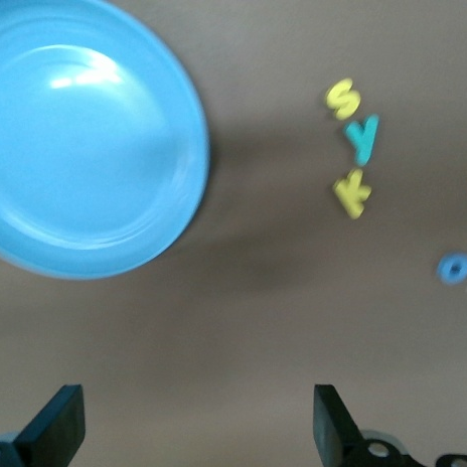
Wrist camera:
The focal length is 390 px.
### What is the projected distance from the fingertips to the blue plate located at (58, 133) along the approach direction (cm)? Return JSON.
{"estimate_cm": 13.1}

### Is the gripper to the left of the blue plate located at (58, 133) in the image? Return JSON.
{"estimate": false}

